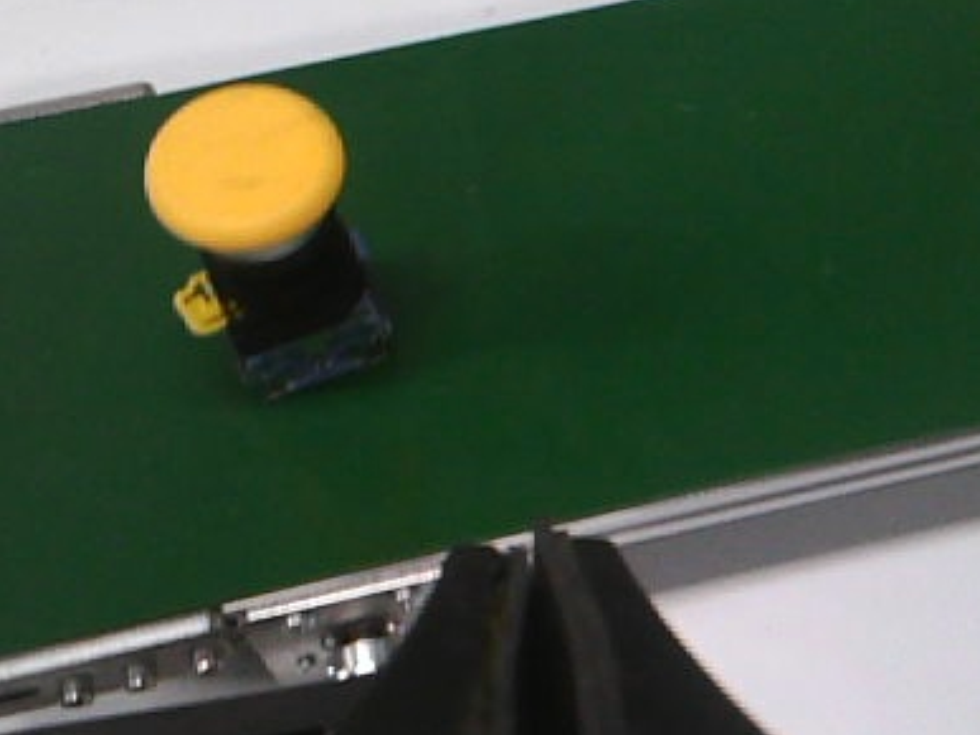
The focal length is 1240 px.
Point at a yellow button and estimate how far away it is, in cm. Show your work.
Location: (249, 160)
Opposite edges: (145, 168), (343, 168)
Size in the image = 343 - 145 = 198 px
Physical size ≈ 3.8 cm
Depth = focal length * physical size / size in the image = 1240 * 3.8 / 198 = 23.8 cm
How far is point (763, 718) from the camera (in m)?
0.33
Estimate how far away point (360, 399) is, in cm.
29.9
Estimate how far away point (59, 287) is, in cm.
31.6
